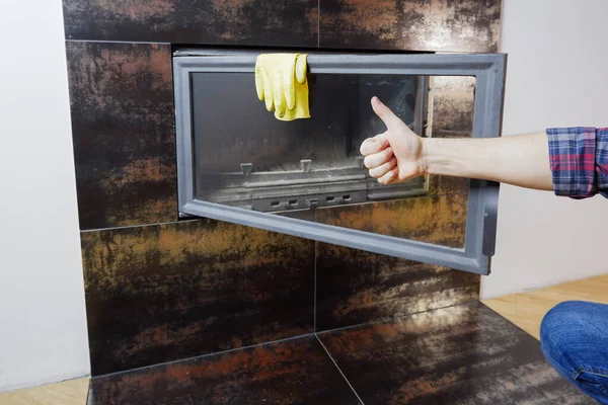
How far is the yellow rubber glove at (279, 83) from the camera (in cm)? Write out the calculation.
Opposite edges: (282, 52), (282, 121)
Actual size ≈ 14.3 cm
Size in pixels = 121 − 52 = 69 px
Focal length ≈ 500 px
Distance from the camera = focal length × actual size / size in pixels = 500 × 14.3 / 69 = 103.6 cm
